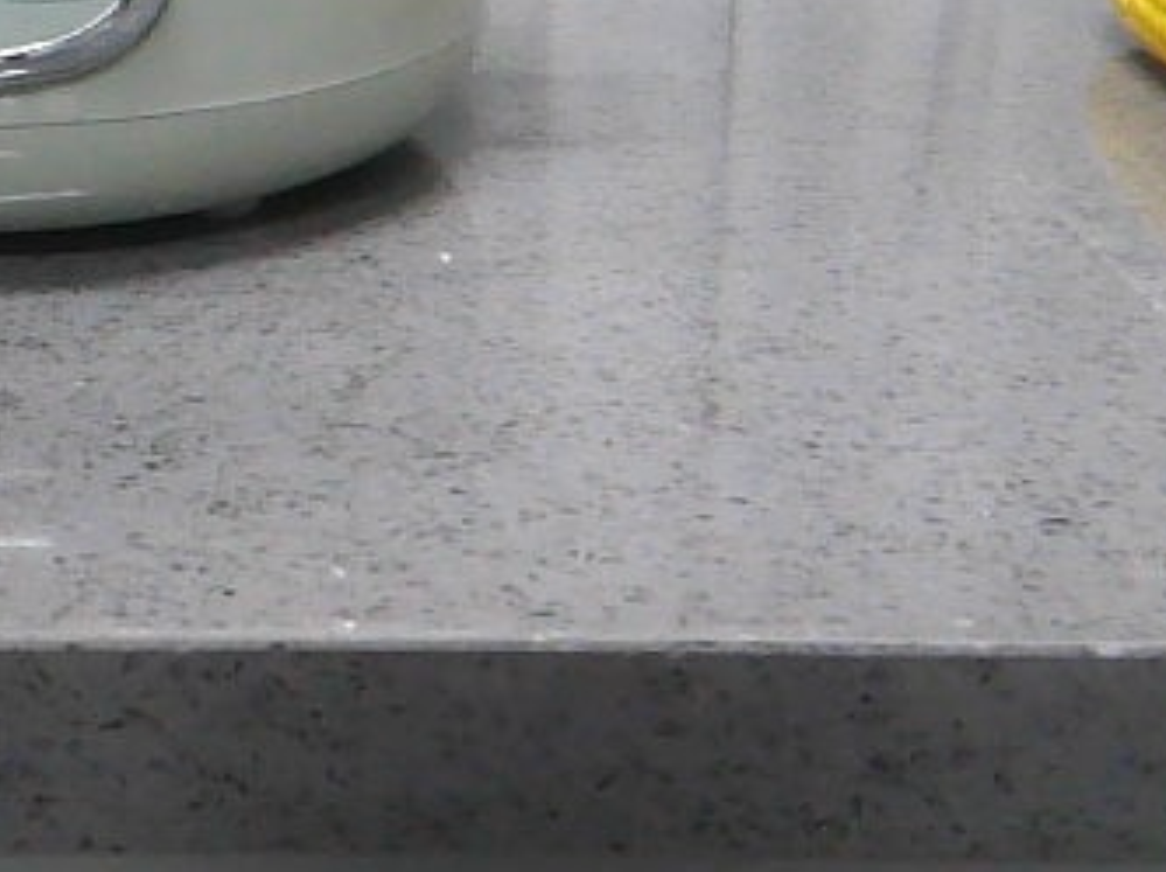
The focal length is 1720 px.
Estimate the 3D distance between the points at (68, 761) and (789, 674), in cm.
10.8
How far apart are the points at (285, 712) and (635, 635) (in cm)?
5.3
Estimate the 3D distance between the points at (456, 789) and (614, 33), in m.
0.645
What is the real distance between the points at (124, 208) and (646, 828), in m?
0.178
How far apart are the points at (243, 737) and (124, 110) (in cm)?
15.1
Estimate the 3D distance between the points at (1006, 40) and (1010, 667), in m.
0.687
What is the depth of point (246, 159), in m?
0.375
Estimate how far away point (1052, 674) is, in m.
0.251
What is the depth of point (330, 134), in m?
0.386
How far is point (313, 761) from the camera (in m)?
0.258
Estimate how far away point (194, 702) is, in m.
0.254
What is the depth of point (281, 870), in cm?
29.1
